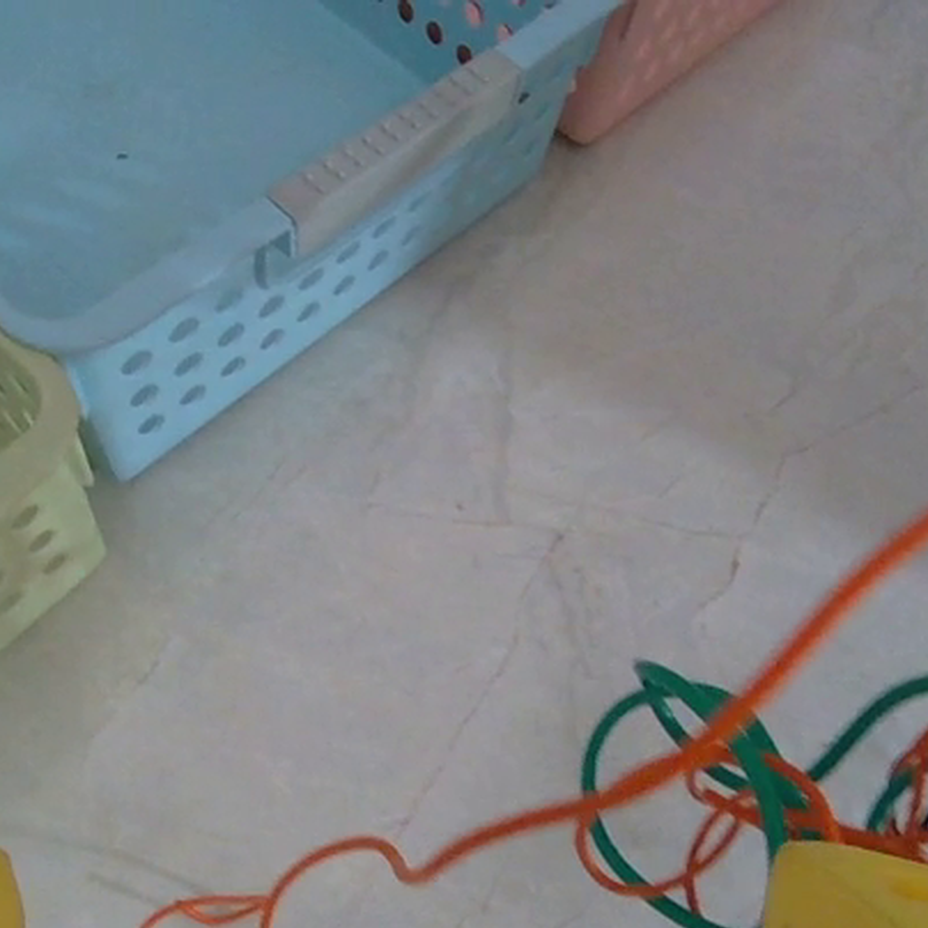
### Suppose the arm on whichever side of the frame is closer handles the blue basket seen at x=171, y=189. Is that the left-side arm?
yes

### If the camera pans steadily, which direction, left or right, keeps the blue basket seen at x=171, y=189 in view the longest?
left

